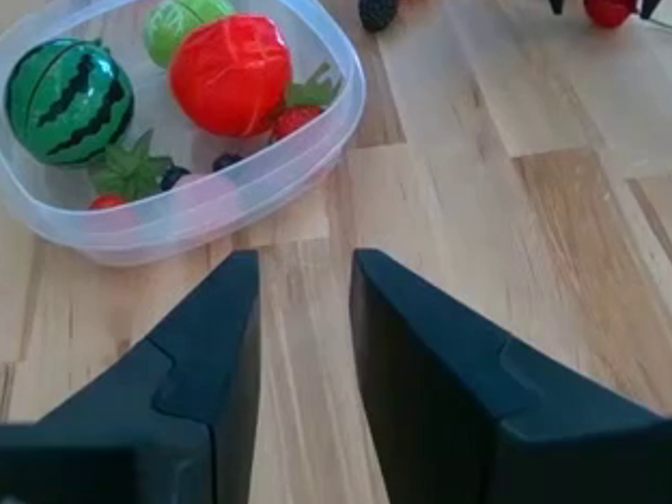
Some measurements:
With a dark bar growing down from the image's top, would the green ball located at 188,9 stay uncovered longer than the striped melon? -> No.
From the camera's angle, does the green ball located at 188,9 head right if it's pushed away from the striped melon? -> Yes.
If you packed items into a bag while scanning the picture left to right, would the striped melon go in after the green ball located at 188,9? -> No.
